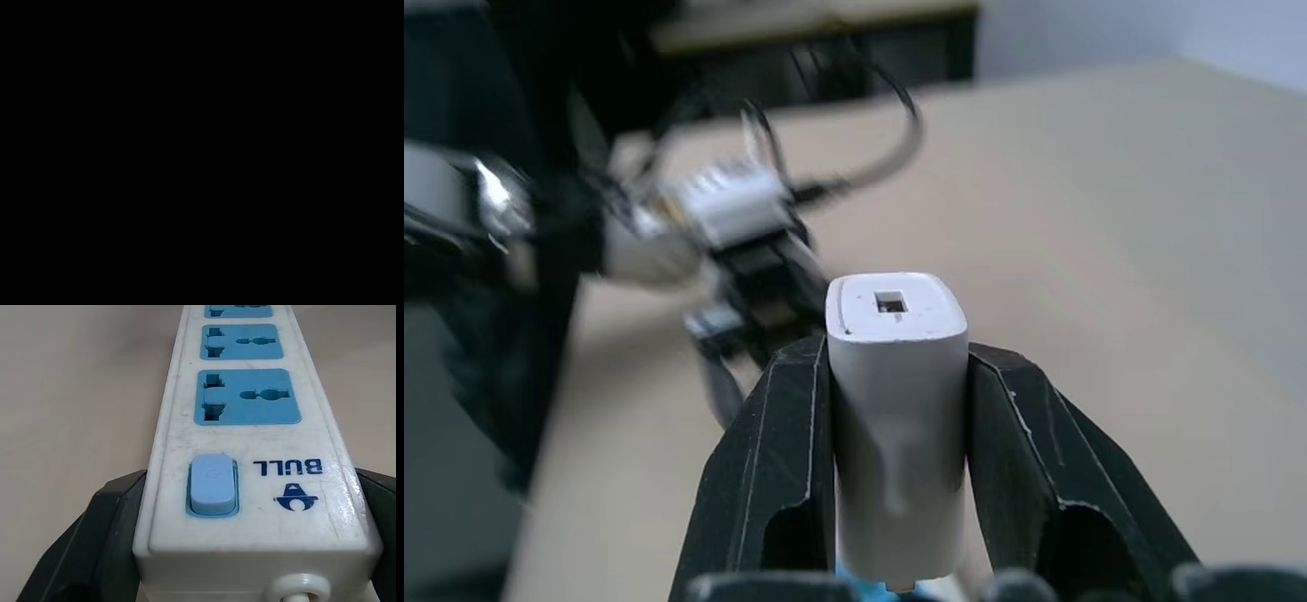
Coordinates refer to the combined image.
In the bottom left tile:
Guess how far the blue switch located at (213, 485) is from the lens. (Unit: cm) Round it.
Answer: 8 cm
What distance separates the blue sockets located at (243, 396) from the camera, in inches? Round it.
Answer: 5 in
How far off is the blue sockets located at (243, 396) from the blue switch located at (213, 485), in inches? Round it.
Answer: 2 in
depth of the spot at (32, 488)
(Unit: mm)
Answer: 139 mm
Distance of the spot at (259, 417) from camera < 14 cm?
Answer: yes
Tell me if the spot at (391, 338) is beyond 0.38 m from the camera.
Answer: no
